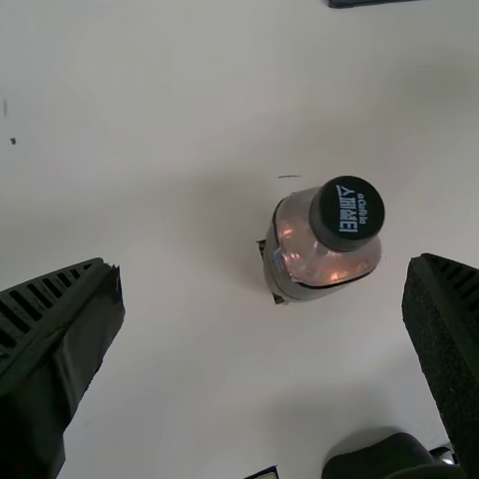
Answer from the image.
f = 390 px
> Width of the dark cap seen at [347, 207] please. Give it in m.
I'd put it at 0.041 m.
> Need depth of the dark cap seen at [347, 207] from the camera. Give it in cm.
20.6 cm, roughly.
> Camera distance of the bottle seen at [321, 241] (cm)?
That's 21.7 cm.
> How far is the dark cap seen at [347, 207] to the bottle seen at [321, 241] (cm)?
~2.5 cm
